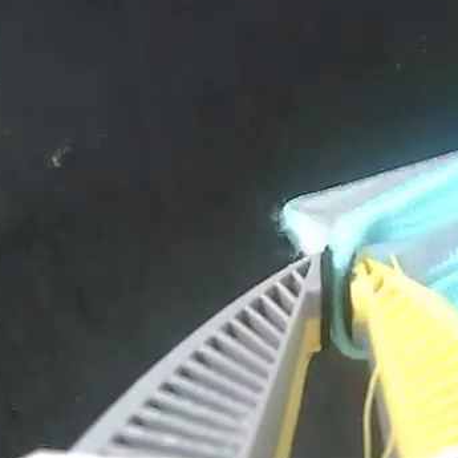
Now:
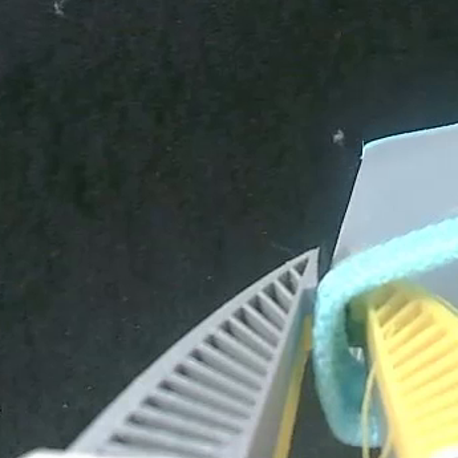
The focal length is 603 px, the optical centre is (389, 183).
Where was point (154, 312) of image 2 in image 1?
hidden
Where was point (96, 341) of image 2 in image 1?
hidden
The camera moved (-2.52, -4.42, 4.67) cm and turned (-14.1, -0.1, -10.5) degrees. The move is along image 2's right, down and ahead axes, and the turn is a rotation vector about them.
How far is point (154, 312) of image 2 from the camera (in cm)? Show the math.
Match in image 1: hidden, so can't triangulate
Depth by eye ~ 24.5 cm
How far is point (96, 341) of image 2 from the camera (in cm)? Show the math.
Match in image 1: hidden, so can't triangulate
Depth by eye ~ 24.8 cm
